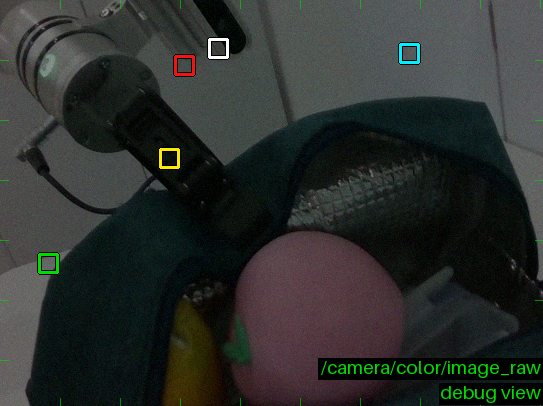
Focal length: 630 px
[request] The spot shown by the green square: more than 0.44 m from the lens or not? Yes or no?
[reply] yes
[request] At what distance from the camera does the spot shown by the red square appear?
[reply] ~1.399 m
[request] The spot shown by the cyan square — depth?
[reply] ~0.821 m
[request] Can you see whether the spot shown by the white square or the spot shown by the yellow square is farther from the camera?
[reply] the spot shown by the white square
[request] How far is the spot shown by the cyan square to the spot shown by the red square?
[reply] ~0.696 m
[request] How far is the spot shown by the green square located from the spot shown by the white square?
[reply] ~0.410 m
